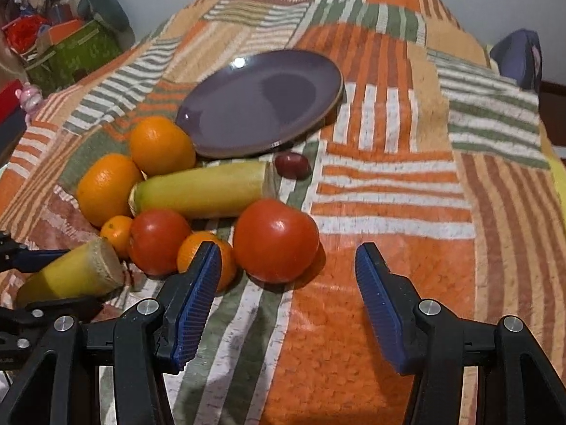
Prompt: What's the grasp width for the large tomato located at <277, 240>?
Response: It measures about 0.050 meters.

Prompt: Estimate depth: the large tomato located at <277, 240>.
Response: Roughly 0.154 meters from the viewpoint.

